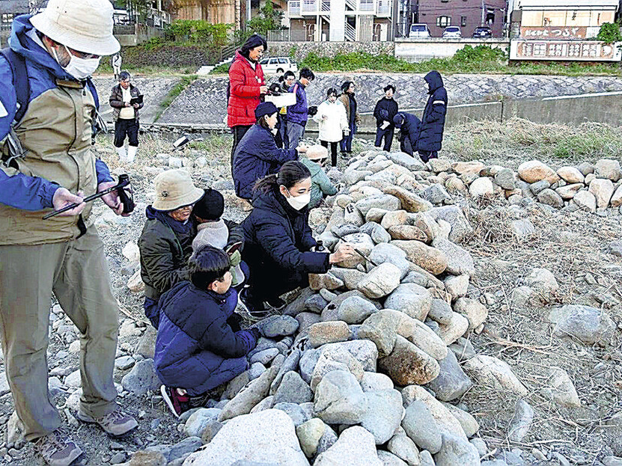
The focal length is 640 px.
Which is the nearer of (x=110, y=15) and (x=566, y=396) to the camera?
(x=110, y=15)

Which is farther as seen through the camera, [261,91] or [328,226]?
[261,91]

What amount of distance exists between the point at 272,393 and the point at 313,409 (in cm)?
35

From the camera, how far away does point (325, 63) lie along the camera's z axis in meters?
26.6

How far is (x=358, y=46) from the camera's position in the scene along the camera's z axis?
1084 inches

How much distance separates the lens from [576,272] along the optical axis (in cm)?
468

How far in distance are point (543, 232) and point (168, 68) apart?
75.5 feet

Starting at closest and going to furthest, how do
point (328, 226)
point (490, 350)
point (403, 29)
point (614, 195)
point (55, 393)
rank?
1. point (55, 393)
2. point (490, 350)
3. point (328, 226)
4. point (614, 195)
5. point (403, 29)

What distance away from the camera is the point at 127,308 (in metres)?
4.09

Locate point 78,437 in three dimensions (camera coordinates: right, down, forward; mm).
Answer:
(-981, 867, 2695)

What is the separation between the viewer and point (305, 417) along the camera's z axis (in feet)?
7.31

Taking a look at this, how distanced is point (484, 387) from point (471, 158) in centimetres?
571

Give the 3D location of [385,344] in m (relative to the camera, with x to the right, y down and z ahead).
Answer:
(0.31, 0.47, 2.73)

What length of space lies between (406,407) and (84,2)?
6.30ft

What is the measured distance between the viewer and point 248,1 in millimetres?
30924

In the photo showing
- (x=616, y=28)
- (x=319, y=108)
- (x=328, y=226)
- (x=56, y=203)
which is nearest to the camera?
(x=56, y=203)

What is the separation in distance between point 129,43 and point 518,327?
26.2m

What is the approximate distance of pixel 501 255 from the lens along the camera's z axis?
16.2 feet

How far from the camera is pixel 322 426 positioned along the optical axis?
2.13 m

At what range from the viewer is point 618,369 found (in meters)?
3.60

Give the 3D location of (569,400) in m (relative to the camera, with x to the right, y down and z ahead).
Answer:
(1.30, 0.84, 3.26)

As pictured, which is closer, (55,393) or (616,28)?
(55,393)

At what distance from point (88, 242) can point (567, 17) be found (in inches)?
1201
